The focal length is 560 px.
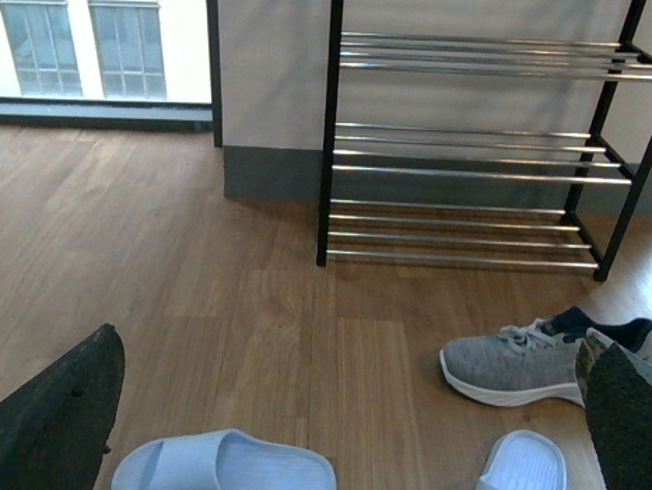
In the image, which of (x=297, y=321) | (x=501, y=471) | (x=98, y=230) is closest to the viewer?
(x=501, y=471)

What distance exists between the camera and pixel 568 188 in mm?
1111

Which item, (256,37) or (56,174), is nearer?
(256,37)

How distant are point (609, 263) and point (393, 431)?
0.489m

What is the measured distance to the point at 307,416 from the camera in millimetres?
700

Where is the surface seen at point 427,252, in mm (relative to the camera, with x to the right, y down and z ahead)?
(177, 13, 994)

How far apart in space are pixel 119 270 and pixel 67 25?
4.103 feet

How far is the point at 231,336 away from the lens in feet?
2.646

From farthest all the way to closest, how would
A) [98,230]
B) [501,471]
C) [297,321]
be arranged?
[98,230], [297,321], [501,471]

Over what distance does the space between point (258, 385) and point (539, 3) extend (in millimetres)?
702

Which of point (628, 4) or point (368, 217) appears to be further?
point (368, 217)

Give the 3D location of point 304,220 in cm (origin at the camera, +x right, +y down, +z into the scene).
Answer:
(-4.3, -4.7, 107.5)

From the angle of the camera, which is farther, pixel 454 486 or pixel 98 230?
pixel 98 230

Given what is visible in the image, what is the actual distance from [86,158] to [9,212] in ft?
0.853

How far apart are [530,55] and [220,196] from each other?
2.085 ft

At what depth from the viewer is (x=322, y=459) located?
620 millimetres

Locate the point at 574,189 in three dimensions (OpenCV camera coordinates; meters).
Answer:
(0.480, -0.108, 1.104)

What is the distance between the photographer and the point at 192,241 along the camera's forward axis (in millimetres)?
1006

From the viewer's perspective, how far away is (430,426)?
2.295ft

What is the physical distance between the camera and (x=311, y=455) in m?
0.623

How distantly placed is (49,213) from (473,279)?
0.809m

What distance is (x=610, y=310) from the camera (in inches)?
34.71

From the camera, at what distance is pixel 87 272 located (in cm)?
92.1
